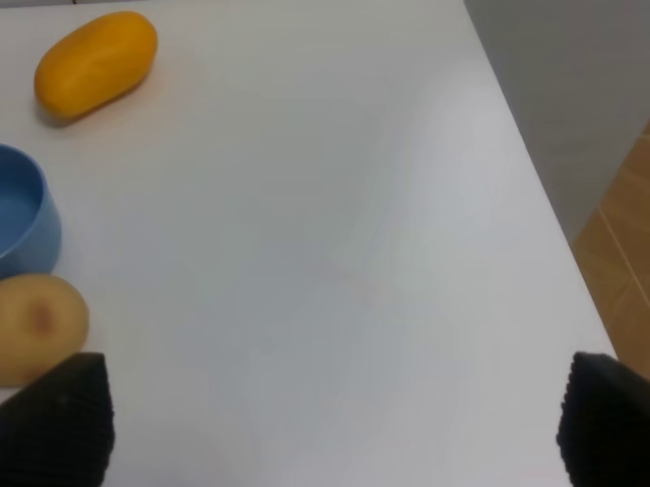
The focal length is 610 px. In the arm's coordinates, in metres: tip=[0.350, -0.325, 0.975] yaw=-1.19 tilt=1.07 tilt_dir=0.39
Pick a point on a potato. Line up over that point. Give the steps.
Potato: pixel (39, 323)
Where the gripper would land: below the image
Error right in the image ≈ -0.167 m
Error up in the image ≈ 0.136 m
Image right, in the arm's axes = (cos(yaw), sin(yaw)) = (cos(-1.19), sin(-1.19)) = (0.372, -0.928)
Image up, in the arm's axes = (-sin(yaw), cos(yaw)) = (0.928, 0.372)
Move = error right × image right + error up × image up = -0.167 × (0.372, -0.928) + 0.136 × (0.928, 0.372) = (0.064, 0.206) m
New position = tip + move = (0.350, -0.325) + (0.064, 0.206) = (0.414, -0.119) m
Length of the move = √(0.064² + 0.206²) = 0.216 m
Lined up to begin with (within 0.02 m)? 0.216 ≥ 0.02, so no
